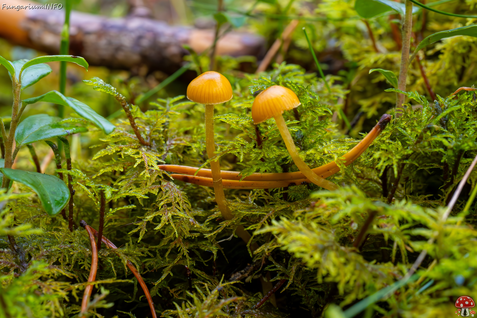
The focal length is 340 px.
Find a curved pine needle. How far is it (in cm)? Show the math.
Position in the image: (273, 177)
Opposite edges: (172, 177), (389, 119)
Size in pixels = √((389 - 172)² + (177 - 119)²) = 225 px
Actual size ≈ 4.5 cm
Distance = focal length × actual size / size in pixels = 340 × 4.5 / 225 = 6.8 cm
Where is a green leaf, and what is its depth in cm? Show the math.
Position in the image: (75, 107)
Opposite edges: (25, 99), (114, 126)
Size in pixels = √((114 - 25)² + (126 - 99)²) = 93 px
Actual size ≈ 1.5 cm
Distance = focal length × actual size / size in pixels = 340 × 1.5 / 93 = 5.5 cm
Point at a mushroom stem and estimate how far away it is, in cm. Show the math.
Position in the image: (218, 177)
Opposite edges: (205, 105), (252, 250)
Size in pixels = √((252 - 205)² + (250 - 105)²) = 152 px
Actual size ≈ 3.0 cm
Distance = focal length × actual size / size in pixels = 340 × 3.0 / 152 = 6.7 cm
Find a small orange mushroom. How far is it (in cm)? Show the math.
Position in the image: (211, 97)
Opposite edges: (205, 72), (253, 248)
Size in pixels = √((253 - 205)² + (248 - 72)²) = 182 px
Actual size ≈ 3.3 cm
Distance = focal length × actual size / size in pixels = 340 × 3.3 / 182 = 6.2 cm
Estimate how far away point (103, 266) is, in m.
0.07
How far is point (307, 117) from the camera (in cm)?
7.7
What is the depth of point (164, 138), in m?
0.09
